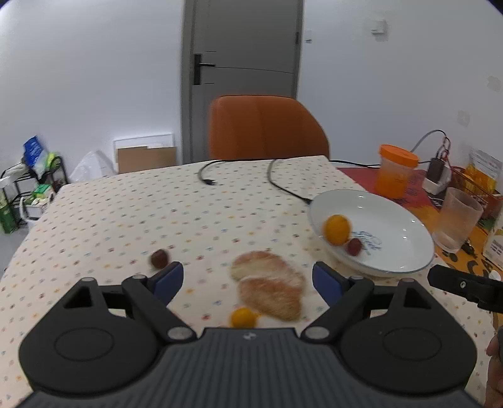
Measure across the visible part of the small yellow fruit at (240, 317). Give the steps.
Real size ≈ 2.6 cm
Opposite edges: (229, 317), (259, 317)
Apparent size = 259 - 229 = 30 px
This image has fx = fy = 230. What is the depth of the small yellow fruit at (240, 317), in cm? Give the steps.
Distance from the camera = focal length × real size / apparent size = 230 × 2.6 / 30 = 19.9 cm
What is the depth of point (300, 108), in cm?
76.0
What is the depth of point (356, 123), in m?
1.11
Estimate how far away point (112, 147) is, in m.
1.46
